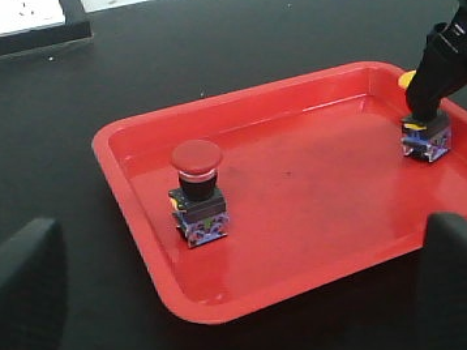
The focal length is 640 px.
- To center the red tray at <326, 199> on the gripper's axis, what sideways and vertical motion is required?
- 2.9 inches to the right / 8.1 inches down.
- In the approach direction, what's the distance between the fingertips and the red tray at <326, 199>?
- 14.5 inches.
